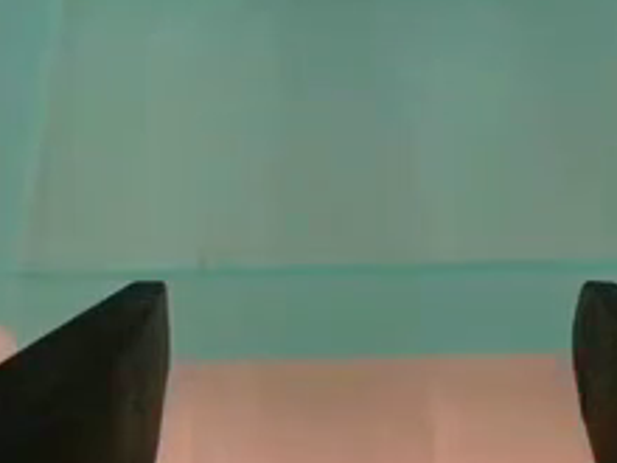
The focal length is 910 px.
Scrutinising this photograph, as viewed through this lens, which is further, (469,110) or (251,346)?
(469,110)

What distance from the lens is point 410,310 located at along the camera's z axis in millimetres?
218

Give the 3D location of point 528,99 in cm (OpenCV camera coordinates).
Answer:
(7.3, -4.4, 30.2)

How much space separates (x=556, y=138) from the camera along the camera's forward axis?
29.5cm

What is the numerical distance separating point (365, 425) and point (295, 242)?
0.186ft

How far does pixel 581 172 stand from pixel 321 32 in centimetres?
10.0

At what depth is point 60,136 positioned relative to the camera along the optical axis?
28.6 cm

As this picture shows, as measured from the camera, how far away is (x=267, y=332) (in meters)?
0.231

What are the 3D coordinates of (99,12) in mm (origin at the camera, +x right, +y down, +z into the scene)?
(-74, -77, 315)

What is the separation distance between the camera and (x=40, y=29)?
11.86 inches

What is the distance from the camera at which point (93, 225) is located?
26.9cm

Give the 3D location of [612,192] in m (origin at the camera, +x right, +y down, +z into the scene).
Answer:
(0.095, -0.013, 0.286)

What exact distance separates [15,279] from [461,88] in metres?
0.170

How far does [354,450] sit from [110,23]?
16.7cm

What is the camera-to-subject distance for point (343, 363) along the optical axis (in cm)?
25.7

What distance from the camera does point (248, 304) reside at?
0.211 metres

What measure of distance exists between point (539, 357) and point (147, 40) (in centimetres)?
16.5

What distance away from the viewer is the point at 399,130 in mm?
294

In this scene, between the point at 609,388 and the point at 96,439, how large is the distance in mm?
53
